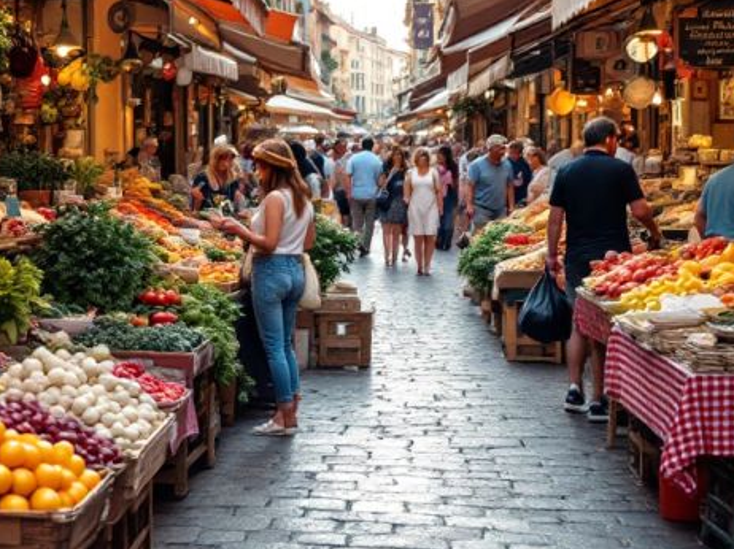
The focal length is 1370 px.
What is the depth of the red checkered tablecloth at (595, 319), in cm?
926.6
